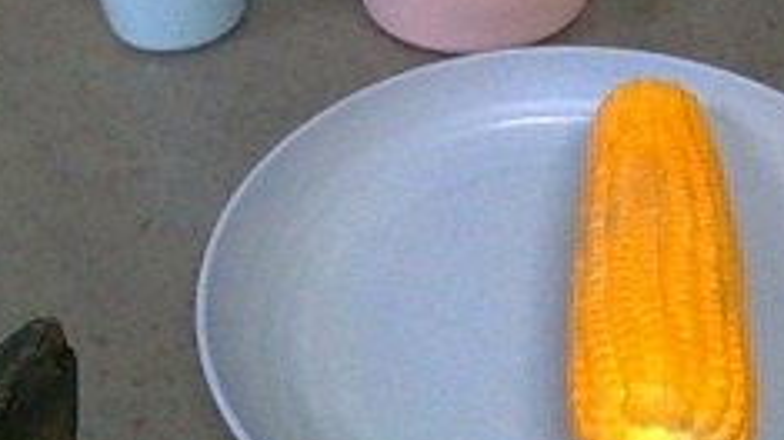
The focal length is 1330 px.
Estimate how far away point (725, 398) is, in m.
0.340
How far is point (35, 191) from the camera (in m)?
0.475
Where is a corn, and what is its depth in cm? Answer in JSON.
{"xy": [658, 288], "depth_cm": 36.3}
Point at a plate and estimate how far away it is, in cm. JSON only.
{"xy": [392, 318], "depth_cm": 41.3}
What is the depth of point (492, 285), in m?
0.425
